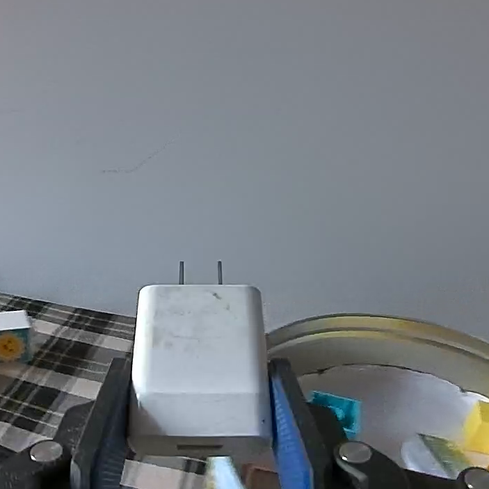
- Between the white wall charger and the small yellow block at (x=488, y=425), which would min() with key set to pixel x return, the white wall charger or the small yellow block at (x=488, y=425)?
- the white wall charger
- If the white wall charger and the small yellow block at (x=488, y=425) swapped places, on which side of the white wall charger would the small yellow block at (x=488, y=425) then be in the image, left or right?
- left
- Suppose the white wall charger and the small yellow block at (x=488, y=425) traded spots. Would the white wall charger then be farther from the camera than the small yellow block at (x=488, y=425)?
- yes
